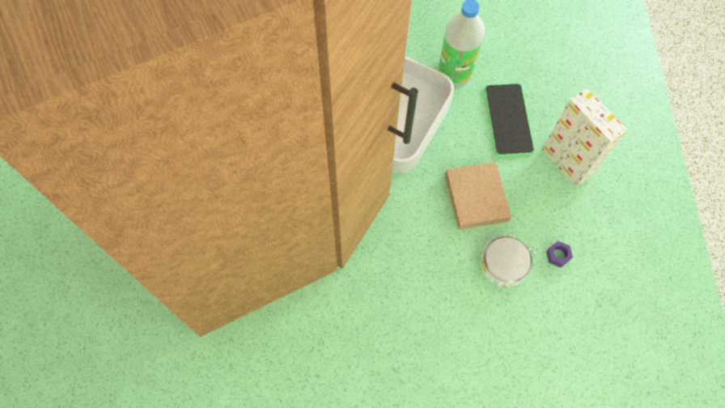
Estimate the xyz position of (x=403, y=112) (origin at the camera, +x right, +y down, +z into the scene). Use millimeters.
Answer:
(80, -179, 1288)

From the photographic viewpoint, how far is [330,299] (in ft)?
3.761

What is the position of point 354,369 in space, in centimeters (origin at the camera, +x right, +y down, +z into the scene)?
(-1.3, 27.6, 110.1)

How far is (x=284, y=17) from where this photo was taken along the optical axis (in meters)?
0.510

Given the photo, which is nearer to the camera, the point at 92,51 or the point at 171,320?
the point at 92,51

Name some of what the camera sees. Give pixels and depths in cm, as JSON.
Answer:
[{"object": "can", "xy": [506, 261], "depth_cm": 113.8}, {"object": "phone", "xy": [508, 120], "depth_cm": 127.7}, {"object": "box", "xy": [477, 196], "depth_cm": 119.6}]

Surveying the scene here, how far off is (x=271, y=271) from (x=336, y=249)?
127 mm

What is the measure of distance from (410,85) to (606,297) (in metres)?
0.542

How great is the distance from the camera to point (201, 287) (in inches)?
36.31

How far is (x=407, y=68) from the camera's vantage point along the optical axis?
1.308 meters

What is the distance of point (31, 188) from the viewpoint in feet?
4.011

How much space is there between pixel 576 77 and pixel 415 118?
0.342 metres

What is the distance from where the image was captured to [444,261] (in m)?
1.175

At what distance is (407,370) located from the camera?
3.611 feet

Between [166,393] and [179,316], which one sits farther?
[166,393]

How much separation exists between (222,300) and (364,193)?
273 mm

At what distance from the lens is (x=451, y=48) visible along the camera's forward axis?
3.969 ft

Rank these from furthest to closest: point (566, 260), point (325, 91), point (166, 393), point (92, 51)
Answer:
1. point (566, 260)
2. point (166, 393)
3. point (325, 91)
4. point (92, 51)
